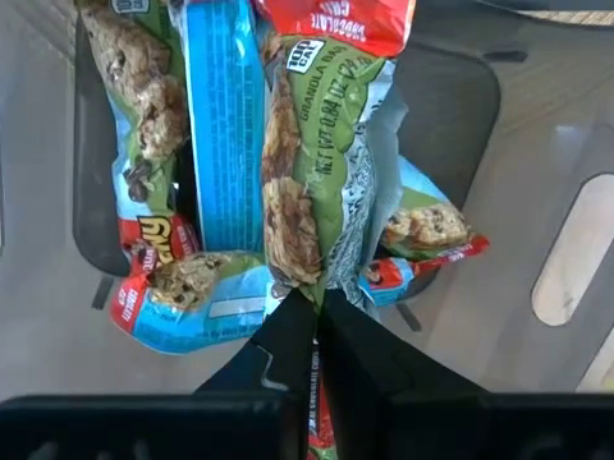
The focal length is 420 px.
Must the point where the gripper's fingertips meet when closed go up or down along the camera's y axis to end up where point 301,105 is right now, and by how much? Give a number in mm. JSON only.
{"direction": "up", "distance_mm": 49}

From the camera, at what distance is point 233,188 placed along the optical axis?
0.139 meters

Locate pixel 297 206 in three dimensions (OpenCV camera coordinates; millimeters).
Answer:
(-2, -6, 98)

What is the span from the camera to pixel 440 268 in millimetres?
218

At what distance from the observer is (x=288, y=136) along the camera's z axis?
3.87 inches

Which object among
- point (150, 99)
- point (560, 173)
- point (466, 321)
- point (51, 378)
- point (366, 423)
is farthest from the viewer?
point (466, 321)

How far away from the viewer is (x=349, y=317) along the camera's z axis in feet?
0.283

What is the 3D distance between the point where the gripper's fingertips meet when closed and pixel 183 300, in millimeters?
46

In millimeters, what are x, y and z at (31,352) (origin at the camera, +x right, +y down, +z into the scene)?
(-129, 57, 183)

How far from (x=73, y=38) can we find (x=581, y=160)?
9.25 inches

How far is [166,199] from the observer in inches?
5.44

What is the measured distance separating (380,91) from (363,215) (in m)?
0.029

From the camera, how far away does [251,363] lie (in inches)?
2.57

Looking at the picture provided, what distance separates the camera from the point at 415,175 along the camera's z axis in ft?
0.565

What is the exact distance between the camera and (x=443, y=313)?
23.1cm

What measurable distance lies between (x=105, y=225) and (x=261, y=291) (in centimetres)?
7.6

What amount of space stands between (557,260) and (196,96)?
213 mm

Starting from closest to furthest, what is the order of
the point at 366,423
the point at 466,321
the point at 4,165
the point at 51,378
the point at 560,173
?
the point at 366,423 < the point at 4,165 < the point at 51,378 < the point at 560,173 < the point at 466,321

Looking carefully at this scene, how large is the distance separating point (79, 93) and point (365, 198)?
12.0cm

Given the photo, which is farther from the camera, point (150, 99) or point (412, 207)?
point (412, 207)

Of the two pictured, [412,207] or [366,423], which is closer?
[366,423]

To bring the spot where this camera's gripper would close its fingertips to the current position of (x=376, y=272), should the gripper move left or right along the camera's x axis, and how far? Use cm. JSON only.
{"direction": "right", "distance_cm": 2.7}

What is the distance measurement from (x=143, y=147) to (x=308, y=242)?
7.0 centimetres

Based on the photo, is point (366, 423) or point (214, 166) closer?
point (366, 423)

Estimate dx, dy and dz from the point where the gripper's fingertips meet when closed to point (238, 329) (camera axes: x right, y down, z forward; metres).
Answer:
(-0.026, 0.015, 0.034)

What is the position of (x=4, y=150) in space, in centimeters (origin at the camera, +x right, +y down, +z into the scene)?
(-11.7, -3.1, 15.1)

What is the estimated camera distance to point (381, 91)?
0.315 feet
